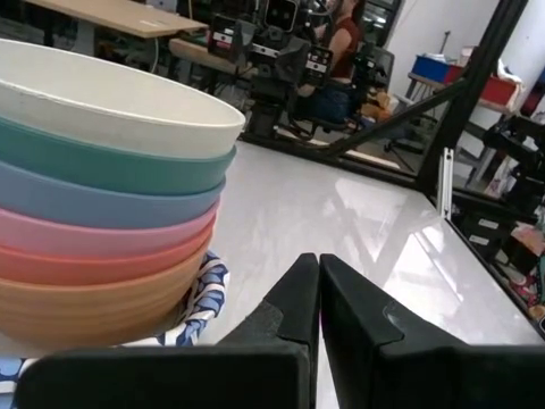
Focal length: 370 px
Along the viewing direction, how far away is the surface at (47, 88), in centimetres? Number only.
23.9
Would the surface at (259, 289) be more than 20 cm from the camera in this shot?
Yes
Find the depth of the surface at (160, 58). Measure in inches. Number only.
89.4
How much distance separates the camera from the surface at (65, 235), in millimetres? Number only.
165
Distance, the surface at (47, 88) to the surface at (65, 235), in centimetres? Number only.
12.7
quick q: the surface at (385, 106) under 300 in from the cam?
Yes
